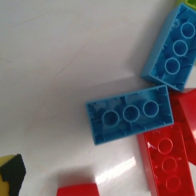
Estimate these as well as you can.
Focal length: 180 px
Operator: Need to align with the long red brick at <168, 170>: what's my horizontal and vertical correction?
Robot: About 4.5 cm to the right and 4.5 cm down.
Operator: Horizontally speaking, is the upside-down blue brick at <129, 114> right of the tool tip? Write 1 for yes and 0 for no.
Robot: 1
Operator: How far forward is the long red brick at <168, 170>, measured from the fingertips along where the gripper points?
Robot: About 3.6 cm, forward only.
Operator: Tell me the distance from the viewpoint to the upside-down blue brick at <129, 114>.
Robot: I'd estimate 14.1 cm.
